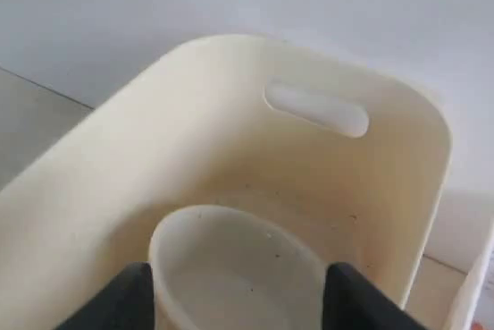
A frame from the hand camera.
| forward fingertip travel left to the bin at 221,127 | 23 centimeters |
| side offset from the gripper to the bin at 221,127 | 1 centimeter to the left |
